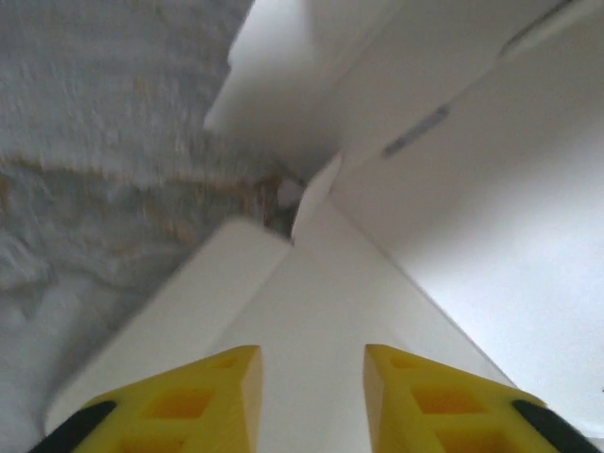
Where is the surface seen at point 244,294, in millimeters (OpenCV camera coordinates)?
(-31, 34, 188)

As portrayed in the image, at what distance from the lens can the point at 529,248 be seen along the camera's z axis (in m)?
0.18

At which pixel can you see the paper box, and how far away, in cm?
(491, 236), 18.4 cm

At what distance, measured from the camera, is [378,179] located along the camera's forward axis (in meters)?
0.20

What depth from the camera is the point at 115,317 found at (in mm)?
160

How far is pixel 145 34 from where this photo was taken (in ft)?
0.65

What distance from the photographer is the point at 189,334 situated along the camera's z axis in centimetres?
17.1

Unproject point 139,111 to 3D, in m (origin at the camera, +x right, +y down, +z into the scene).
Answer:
(-0.085, -0.059, 0.187)

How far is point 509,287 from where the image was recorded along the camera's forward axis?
0.20m

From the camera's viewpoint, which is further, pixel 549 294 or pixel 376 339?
pixel 376 339

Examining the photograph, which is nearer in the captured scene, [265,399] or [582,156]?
[582,156]

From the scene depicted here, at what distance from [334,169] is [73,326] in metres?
0.14

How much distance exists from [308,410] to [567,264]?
0.471 ft

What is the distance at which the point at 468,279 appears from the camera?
0.694 ft

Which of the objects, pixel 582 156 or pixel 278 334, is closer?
pixel 582 156

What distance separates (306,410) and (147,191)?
0.13 meters

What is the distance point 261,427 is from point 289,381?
2.4cm

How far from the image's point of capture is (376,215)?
214mm
